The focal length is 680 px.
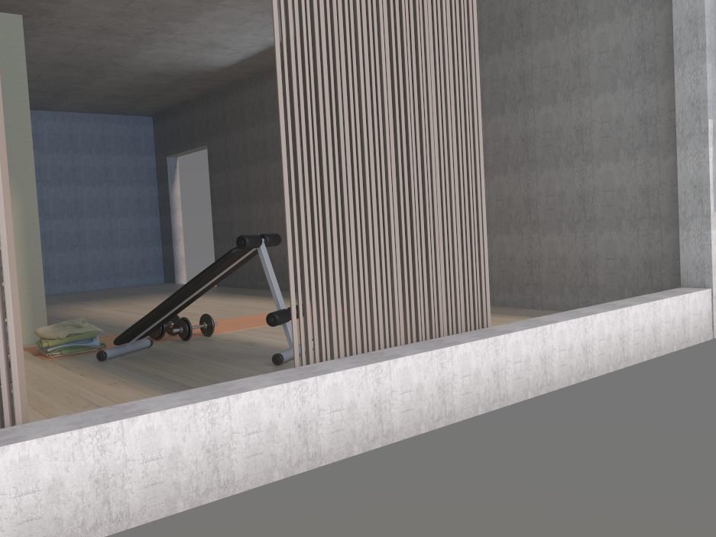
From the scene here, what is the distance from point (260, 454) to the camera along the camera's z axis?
7.11 feet

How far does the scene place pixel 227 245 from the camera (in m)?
9.54

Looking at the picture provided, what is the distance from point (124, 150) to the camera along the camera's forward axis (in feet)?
35.8

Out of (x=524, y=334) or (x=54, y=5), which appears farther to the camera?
(x=54, y=5)

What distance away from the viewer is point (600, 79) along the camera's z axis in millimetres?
4953

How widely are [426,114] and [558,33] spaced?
112 inches

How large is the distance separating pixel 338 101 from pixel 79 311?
5786 millimetres

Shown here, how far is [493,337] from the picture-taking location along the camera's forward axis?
288 centimetres

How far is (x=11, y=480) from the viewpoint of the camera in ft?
5.60

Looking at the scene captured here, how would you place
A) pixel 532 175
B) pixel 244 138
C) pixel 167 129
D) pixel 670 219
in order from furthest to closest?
pixel 167 129, pixel 244 138, pixel 532 175, pixel 670 219

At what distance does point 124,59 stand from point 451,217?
5.82 meters

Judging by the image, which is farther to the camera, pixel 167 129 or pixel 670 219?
pixel 167 129

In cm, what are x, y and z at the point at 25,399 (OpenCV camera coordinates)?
(-96, 38, 195)

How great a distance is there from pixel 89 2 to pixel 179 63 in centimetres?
220

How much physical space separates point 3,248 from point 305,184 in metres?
1.05

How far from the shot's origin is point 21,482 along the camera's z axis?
1720 mm

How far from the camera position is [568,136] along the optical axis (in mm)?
5190

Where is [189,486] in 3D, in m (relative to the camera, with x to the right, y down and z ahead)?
(-0.50, 0.65, 2.01)

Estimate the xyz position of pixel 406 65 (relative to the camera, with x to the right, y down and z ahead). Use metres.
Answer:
(0.20, -0.85, 2.82)

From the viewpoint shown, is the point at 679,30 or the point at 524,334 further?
the point at 679,30

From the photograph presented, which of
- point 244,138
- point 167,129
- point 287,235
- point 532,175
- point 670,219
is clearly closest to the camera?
point 287,235

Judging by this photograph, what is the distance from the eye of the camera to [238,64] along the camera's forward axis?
804 cm

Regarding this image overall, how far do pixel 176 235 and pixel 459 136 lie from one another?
8682mm
